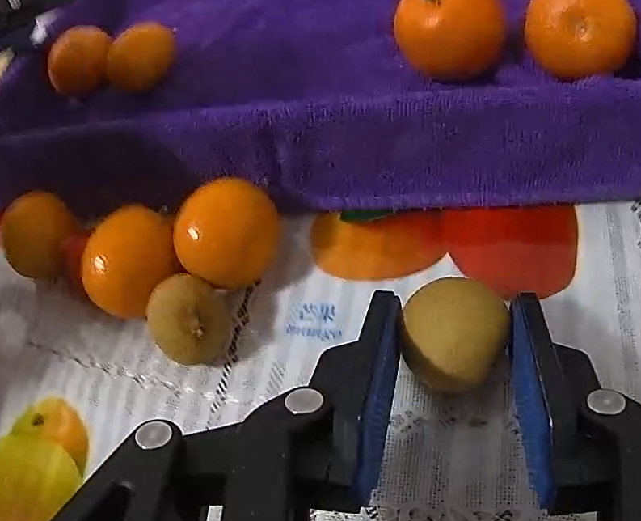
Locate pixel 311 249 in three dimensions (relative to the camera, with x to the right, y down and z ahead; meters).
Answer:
(-0.003, -0.003, 0.160)

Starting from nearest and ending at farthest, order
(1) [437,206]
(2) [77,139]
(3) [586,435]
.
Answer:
(3) [586,435]
(1) [437,206]
(2) [77,139]

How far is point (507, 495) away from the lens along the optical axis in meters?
0.104

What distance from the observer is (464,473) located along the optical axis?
4.34 inches

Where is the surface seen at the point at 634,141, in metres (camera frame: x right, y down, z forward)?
(0.087, -0.032, 0.116)

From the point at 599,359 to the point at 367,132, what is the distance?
89mm

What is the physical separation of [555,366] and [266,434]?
52 millimetres

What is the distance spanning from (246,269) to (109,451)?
2.95 inches

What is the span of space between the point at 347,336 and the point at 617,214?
90mm

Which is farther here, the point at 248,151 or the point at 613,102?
the point at 248,151

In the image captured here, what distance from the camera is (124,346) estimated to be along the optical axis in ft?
0.524

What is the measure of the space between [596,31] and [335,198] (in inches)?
4.07

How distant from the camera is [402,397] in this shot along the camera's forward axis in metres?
0.126

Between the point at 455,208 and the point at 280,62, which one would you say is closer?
the point at 455,208

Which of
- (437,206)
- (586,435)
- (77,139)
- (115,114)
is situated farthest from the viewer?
(115,114)

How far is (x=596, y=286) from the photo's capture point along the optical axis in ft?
0.405

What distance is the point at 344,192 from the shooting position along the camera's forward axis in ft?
0.505

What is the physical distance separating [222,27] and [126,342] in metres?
0.176

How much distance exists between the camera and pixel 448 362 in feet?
0.342

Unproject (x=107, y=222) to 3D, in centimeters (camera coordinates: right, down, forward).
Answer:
(-7.1, -1.0, 15.4)

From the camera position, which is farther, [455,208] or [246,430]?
[455,208]

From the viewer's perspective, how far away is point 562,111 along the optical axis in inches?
4.57

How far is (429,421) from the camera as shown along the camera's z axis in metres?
0.121
